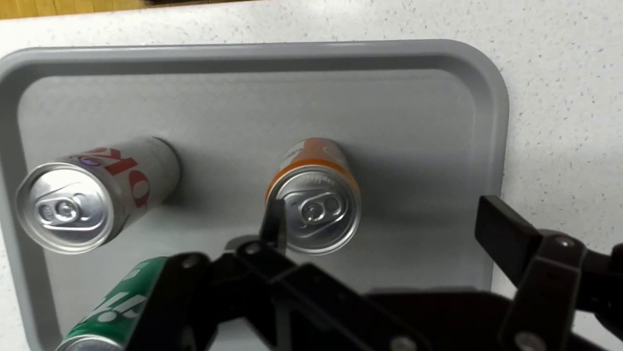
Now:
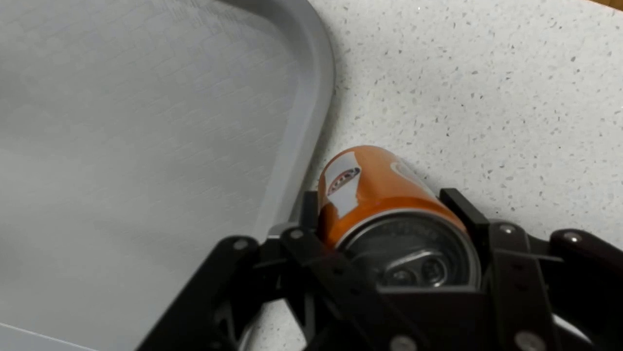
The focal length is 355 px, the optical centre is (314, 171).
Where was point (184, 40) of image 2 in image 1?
[384, 105]
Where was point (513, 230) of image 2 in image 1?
on the gripper
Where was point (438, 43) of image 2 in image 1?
[567, 39]
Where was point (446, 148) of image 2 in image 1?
[595, 111]
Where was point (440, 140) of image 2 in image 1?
[589, 107]
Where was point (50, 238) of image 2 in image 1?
hidden
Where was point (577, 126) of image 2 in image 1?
out of view
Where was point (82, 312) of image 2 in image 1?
hidden
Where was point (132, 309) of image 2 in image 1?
hidden
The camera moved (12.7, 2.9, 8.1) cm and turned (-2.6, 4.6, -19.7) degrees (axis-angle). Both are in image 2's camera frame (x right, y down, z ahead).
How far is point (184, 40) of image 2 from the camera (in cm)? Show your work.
Match in image 1: (384, 105)
Lens distortion: small
With the camera's turn undone = (384, 105) rotated by (2.6, -4.6, 19.7) degrees = (376, 112)
Shift in x = 376 − 184 = 192 px
Pixels from centre = 376 − 314 = 62 px
Depth = (focal length × move right − pixels from centre × move ahead) / shift = (355 × 12.7 − 62 × 8.1) / 192 = (4508.5 − 502.2) / 192 = 4006.3 / 192 = 20.9 cm
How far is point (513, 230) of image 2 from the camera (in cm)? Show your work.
Match in image 1: it moves with the camera, so can't triangulate
Depth by eye ≈ 12.2 cm
